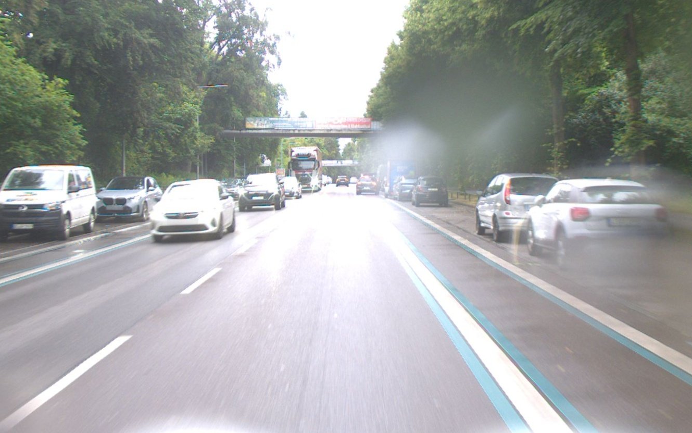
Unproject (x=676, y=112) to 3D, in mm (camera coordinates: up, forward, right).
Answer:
(4033, 33886, 13481)

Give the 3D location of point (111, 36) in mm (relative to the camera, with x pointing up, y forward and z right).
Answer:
(7628, 37247, -10387)

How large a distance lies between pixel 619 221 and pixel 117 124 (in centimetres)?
3065

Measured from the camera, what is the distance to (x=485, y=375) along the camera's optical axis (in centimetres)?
666

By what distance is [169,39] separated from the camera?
3992 cm

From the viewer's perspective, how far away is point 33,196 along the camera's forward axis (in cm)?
2271

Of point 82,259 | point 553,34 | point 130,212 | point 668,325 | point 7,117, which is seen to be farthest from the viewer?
point 130,212

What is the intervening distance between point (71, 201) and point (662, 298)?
17.2 meters

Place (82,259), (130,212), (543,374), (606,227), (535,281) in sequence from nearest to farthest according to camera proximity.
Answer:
(543,374) → (535,281) → (606,227) → (82,259) → (130,212)

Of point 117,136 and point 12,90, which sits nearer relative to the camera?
point 12,90

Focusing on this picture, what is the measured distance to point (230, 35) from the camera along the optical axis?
223 ft

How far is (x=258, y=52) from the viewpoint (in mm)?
69347

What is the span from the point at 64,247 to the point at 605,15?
46.1 ft

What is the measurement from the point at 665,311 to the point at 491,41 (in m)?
20.8

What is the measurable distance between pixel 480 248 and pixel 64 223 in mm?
11386

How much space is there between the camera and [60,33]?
1469 inches

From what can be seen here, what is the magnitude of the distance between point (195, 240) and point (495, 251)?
798 cm

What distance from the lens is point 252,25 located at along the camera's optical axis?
224 feet

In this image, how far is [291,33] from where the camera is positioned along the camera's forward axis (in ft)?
236

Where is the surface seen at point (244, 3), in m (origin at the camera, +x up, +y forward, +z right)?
(15.98, 65.75, -7.98)

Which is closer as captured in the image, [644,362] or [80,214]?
[644,362]

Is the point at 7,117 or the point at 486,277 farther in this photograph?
the point at 7,117

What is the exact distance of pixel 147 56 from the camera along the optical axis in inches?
1548
